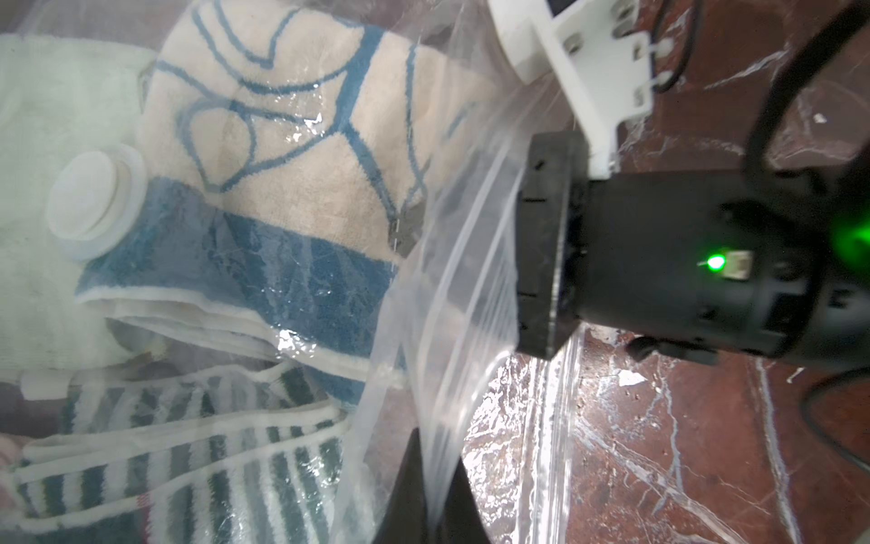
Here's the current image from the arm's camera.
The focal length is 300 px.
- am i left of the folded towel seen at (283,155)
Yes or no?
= No.
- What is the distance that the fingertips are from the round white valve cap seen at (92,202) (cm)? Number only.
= 18.1
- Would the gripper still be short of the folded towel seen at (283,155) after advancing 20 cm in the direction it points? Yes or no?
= No.
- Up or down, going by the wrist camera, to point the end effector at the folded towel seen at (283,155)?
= up
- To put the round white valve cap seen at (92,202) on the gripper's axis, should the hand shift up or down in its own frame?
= up
